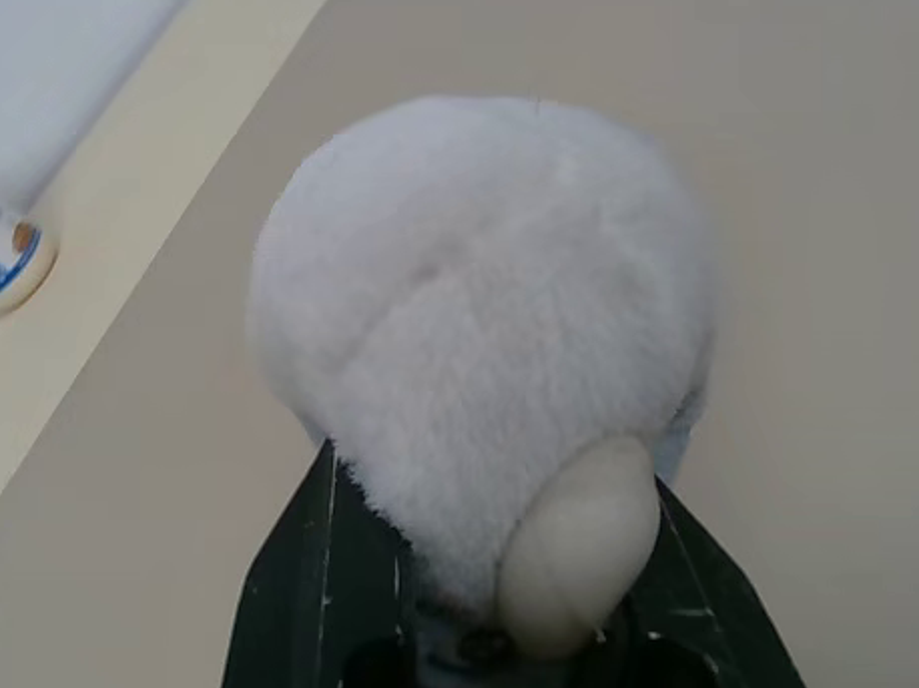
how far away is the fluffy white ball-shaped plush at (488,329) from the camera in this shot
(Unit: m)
0.066 meters

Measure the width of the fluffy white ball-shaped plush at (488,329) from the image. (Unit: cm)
4.0 centimeters

